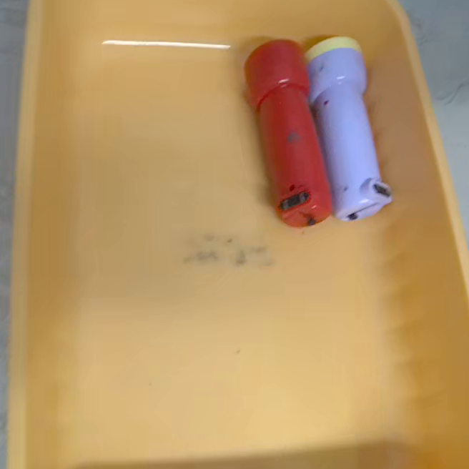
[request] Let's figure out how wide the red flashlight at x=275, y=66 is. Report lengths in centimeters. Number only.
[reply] 3.7
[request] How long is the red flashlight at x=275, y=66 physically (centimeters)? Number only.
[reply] 12.8
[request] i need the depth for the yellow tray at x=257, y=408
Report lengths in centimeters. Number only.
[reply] 30.1
